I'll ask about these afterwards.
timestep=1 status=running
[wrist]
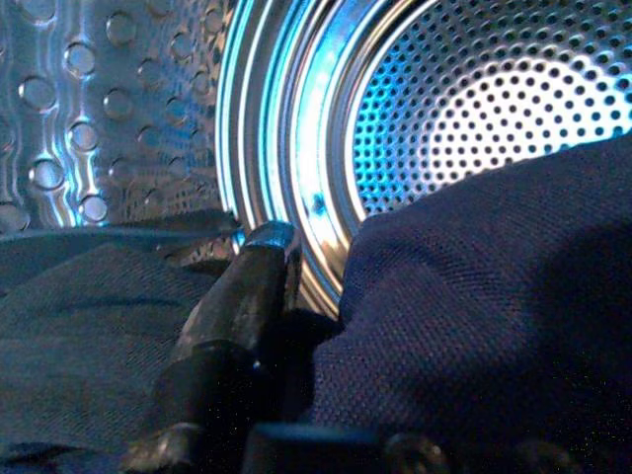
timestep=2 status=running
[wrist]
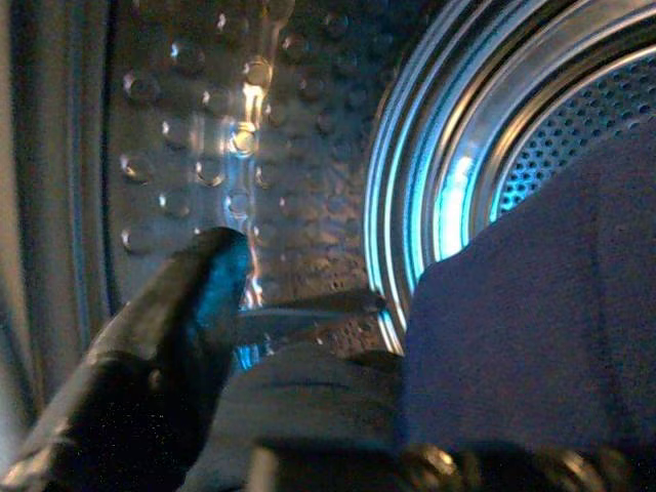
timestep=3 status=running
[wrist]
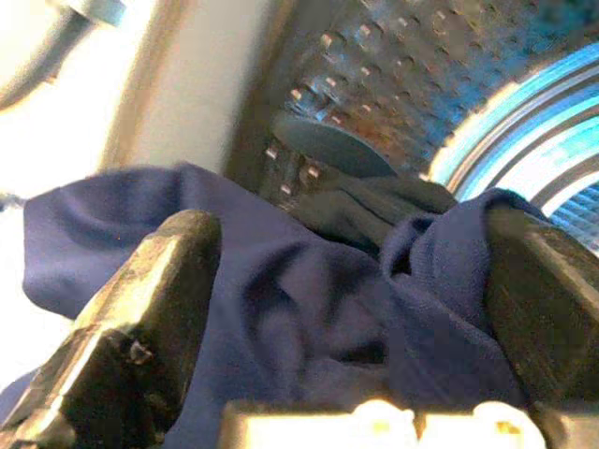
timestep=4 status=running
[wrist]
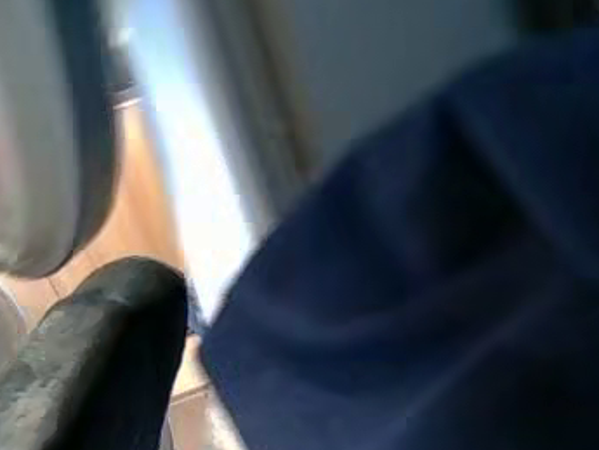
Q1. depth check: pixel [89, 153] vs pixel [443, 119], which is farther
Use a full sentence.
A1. Measured from the camera, the farther of pixel [89, 153] and pixel [443, 119] is pixel [89, 153].

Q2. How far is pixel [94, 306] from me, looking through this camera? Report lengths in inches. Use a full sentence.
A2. The estimated depth of pixel [94, 306] from the camera is 2.9 inches.

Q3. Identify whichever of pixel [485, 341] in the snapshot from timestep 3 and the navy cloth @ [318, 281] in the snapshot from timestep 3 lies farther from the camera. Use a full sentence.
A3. Between pixel [485, 341] in the snapshot from timestep 3 and the navy cloth @ [318, 281] in the snapshot from timestep 3, the greater distance from the camera belongs to the navy cloth @ [318, 281] in the snapshot from timestep 3.

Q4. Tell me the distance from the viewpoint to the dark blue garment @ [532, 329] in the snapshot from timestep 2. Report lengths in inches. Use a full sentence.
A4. The distance between the camera and the dark blue garment @ [532, 329] in the snapshot from timestep 2 comes out to 3.2 inches.

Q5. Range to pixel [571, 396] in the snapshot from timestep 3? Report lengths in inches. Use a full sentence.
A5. The depth of pixel [571, 396] in the snapshot from timestep 3 is 2.5 inches.

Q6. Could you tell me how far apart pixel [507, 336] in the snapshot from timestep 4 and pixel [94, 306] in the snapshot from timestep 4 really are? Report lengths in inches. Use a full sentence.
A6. The actual distance between pixel [507, 336] in the snapshot from timestep 4 and pixel [94, 306] in the snapshot from timestep 4 is close to 2.4 inches.

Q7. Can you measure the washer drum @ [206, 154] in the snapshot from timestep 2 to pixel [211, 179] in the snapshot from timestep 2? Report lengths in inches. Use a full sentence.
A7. The straight-line distance between the washer drum @ [206, 154] in the snapshot from timestep 2 and pixel [211, 179] in the snapshot from timestep 2 is 0.9 inches.

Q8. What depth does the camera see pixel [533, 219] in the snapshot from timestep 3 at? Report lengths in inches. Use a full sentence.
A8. The estimated depth of pixel [533, 219] in the snapshot from timestep 3 from the camera is 3.1 inches.

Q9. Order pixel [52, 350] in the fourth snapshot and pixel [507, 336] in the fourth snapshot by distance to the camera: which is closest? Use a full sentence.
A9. Between pixel [52, 350] in the fourth snapshot and pixel [507, 336] in the fourth snapshot, the one more in the foreground is pixel [52, 350] in the fourth snapshot.

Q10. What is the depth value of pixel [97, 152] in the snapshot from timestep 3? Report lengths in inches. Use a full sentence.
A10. Pixel [97, 152] in the snapshot from timestep 3 sits 8.0 inches from the camera.

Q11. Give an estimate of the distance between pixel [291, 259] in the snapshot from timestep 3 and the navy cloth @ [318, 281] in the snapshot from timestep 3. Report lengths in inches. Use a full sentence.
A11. The direct distance between pixel [291, 259] in the snapshot from timestep 3 and the navy cloth @ [318, 281] in the snapshot from timestep 3 works out to 0.5 inches.

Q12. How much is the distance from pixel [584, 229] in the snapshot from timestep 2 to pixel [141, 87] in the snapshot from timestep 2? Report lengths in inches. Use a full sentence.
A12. In the real scene, pixel [584, 229] in the snapshot from timestep 2 and pixel [141, 87] in the snapshot from timestep 2 are separated by 11.7 inches, point to point.

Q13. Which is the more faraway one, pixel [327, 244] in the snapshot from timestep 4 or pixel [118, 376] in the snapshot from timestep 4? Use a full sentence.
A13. For pixel [327, 244] in the snapshot from timestep 4 versus pixel [118, 376] in the snapshot from timestep 4, the deeper object is pixel [327, 244] in the snapshot from timestep 4.

